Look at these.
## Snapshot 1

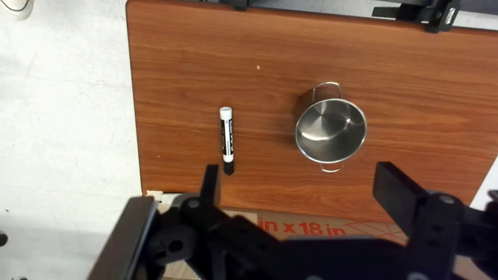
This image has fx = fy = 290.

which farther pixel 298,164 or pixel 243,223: pixel 298,164
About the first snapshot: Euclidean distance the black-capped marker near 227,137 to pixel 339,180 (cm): 21
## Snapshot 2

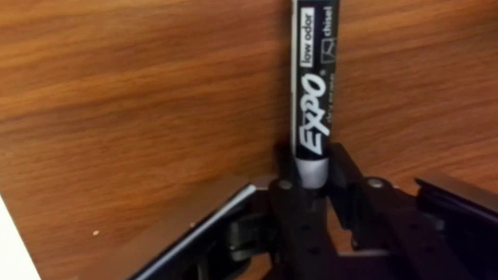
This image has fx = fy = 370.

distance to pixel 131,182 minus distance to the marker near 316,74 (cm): 3
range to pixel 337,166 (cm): 14
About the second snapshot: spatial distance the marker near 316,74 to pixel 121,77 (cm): 8
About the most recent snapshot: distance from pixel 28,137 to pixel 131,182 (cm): 5
